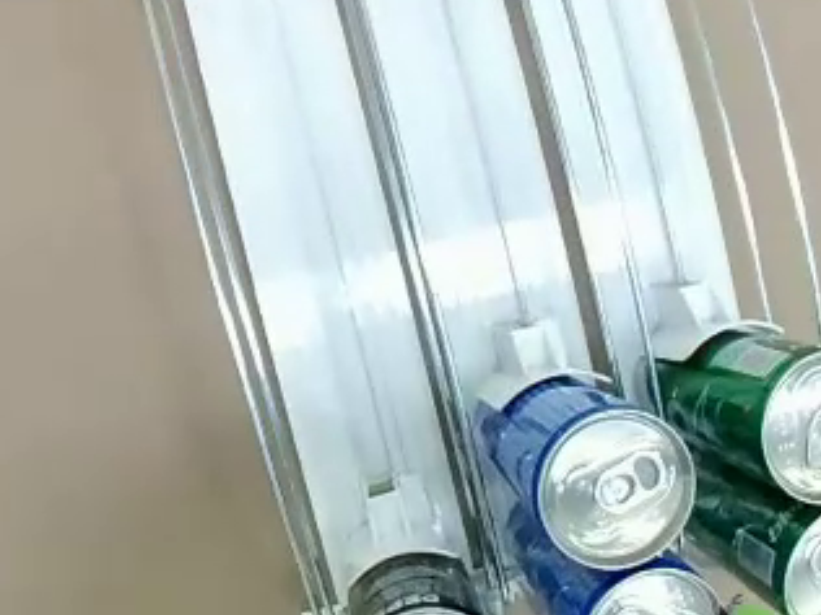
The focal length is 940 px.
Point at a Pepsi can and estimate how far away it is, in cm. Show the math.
Location: (601, 468)
Edges: (528, 508), (650, 414)
Span in pixels = sqrt((650 - 528)**2 + (508 - 414)**2) = 154 px
Physical span ~ 4.8 cm
Distance = focal length * physical span / span in pixels = 940 * 4.8 / 154 = 29.3 cm
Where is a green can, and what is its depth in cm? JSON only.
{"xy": [791, 413], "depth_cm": 28.7}
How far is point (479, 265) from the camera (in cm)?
41.0
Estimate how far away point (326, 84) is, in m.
0.40
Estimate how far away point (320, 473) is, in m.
0.42
